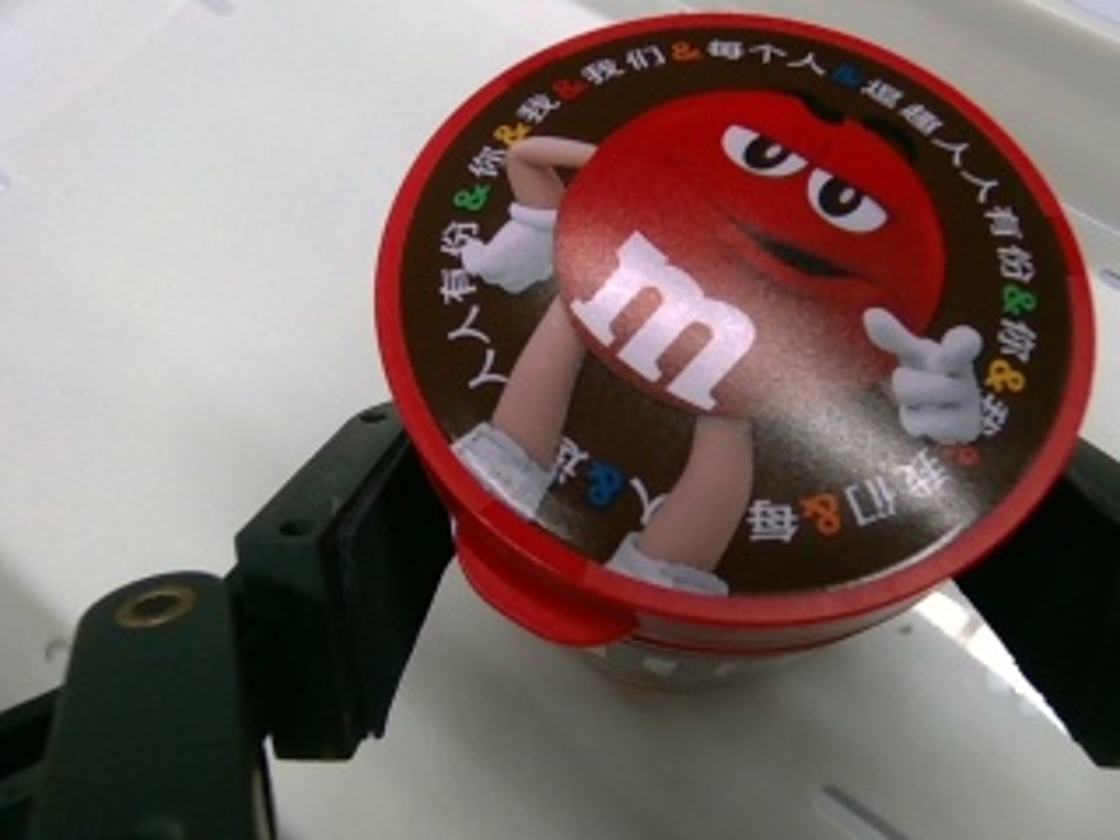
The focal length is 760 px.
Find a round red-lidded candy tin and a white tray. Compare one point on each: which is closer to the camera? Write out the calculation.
Round red-lidded candy tin: pixel (736, 316), depth ≈ 6.8 cm
White tray: pixel (131, 348), depth ≈ 14.6 cm
Comparison: 6.8 < 14.6
Closer: round red-lidded candy tin
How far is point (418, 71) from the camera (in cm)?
17.3
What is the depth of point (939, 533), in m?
0.061
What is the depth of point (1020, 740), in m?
0.123
